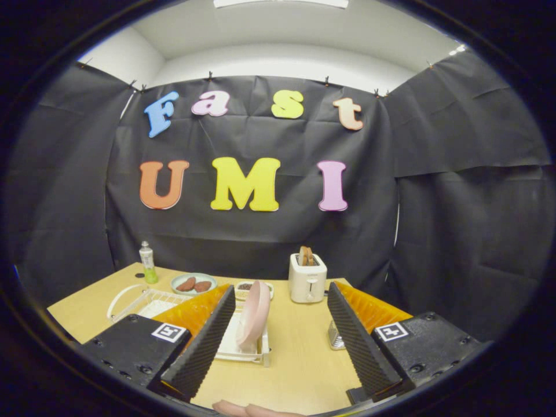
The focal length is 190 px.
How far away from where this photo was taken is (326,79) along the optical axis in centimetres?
94.8

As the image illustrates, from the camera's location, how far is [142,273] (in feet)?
2.173

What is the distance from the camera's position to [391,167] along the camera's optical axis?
94.7 centimetres

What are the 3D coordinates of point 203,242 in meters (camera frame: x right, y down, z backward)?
(-0.371, 0.194, -0.864)

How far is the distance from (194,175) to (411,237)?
3.916 ft

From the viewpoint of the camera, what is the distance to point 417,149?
2.384 feet

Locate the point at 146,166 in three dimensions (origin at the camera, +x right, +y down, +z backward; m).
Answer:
(-0.741, -0.275, -0.826)

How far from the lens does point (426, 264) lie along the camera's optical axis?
0.638 metres

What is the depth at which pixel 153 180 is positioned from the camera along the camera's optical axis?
83.6 centimetres

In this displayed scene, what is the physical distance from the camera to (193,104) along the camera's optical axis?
863mm

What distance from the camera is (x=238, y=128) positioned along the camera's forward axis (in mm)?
899

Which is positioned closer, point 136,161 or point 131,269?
point 131,269

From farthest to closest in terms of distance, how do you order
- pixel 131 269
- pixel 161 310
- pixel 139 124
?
pixel 139 124
pixel 131 269
pixel 161 310

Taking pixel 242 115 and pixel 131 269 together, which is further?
pixel 242 115

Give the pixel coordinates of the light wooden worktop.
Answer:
[301,359]

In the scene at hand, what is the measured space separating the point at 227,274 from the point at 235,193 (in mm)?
466

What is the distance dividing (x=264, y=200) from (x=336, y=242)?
449 mm

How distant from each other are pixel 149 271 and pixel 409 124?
1542mm
